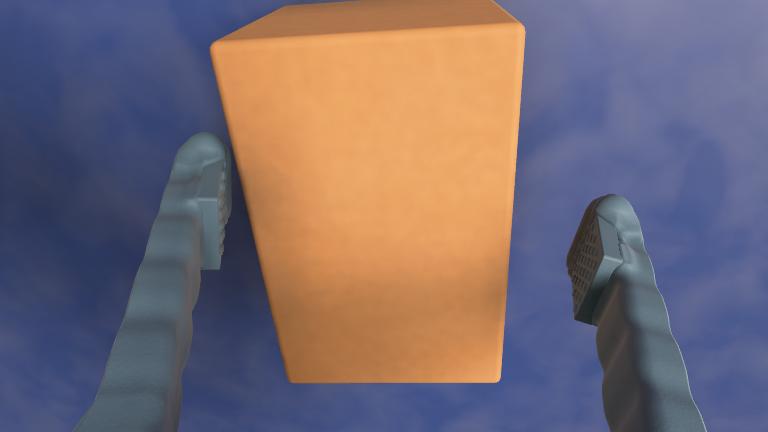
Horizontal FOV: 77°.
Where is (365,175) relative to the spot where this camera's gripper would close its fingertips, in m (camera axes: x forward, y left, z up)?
(-0.022, 0.014, 0.008)

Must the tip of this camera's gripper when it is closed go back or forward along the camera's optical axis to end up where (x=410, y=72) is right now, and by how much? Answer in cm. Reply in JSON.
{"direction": "back", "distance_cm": 3.9}

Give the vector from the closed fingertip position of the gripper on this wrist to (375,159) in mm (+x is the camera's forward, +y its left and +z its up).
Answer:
(-25, 11, 13)

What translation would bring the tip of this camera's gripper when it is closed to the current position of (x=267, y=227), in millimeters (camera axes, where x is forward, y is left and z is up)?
(-10, 48, -9)

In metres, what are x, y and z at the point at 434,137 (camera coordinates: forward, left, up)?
(0.147, -0.015, 0.024)

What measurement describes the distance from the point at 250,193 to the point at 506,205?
8.4 centimetres

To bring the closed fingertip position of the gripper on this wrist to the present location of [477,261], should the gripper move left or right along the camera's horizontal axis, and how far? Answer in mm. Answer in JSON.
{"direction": "right", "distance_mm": 24}

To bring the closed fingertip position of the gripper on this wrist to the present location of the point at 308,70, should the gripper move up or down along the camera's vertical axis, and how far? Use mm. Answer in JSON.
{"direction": "up", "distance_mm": 37}

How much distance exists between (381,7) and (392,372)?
14.3 cm

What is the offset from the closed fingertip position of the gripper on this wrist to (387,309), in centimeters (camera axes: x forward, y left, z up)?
(0.5, 0.7, -4.0)

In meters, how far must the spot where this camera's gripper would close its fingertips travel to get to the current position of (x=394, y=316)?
0.044

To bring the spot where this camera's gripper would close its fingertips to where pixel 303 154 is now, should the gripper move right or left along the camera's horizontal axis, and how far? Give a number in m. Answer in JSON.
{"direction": "left", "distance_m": 0.033}

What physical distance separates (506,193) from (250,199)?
0.276 feet

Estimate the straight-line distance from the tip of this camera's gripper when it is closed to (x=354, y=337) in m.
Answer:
0.058

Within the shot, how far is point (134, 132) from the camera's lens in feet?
0.818

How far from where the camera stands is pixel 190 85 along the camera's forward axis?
235 millimetres

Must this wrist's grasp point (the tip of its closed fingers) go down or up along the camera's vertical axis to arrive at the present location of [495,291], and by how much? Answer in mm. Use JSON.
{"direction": "down", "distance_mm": 32}

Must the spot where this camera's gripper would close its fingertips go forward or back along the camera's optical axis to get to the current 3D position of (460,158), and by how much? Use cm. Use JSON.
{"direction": "back", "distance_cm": 2.7}

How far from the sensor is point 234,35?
14.5cm

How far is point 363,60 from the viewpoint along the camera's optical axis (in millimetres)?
137
